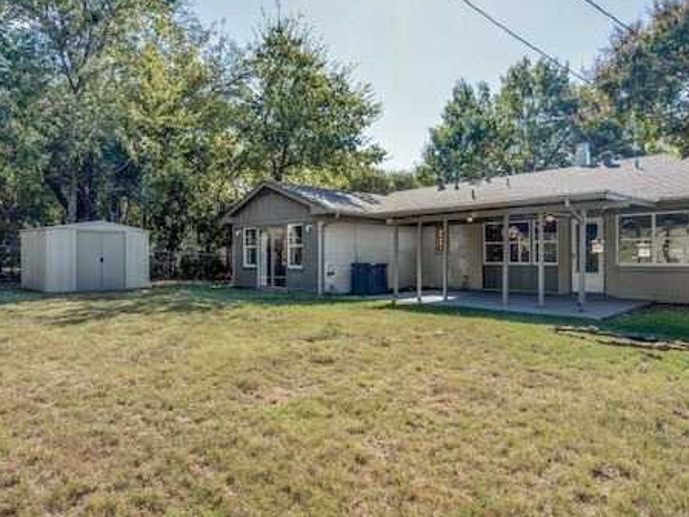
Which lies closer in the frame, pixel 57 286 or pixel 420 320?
pixel 420 320

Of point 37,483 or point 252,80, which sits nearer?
point 37,483

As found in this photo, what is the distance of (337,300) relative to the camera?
1242 cm

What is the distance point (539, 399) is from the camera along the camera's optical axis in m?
4.61

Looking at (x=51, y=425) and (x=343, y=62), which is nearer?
(x=51, y=425)

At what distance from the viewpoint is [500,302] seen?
37.5ft

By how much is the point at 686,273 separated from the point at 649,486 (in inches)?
373

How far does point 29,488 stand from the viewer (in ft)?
9.91

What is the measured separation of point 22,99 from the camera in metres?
15.8

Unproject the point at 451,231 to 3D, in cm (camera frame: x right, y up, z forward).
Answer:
(321, 82, 1504)

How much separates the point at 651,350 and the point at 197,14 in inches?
906

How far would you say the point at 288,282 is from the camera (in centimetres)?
1499

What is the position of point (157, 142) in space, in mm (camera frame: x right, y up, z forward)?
(-7579, 4713, 20013)

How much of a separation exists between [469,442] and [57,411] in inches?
136

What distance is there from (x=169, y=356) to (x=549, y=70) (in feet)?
99.4

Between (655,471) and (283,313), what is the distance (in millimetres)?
7361

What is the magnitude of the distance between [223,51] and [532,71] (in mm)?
18592

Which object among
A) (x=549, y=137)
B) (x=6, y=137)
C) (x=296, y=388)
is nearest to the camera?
(x=296, y=388)

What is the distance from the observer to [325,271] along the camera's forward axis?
1386 centimetres

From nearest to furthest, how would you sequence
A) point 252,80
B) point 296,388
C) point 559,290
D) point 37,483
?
point 37,483, point 296,388, point 559,290, point 252,80

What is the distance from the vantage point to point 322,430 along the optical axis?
3.89m

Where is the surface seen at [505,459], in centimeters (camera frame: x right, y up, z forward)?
(109, -136, 342)

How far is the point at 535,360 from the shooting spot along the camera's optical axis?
19.6 ft
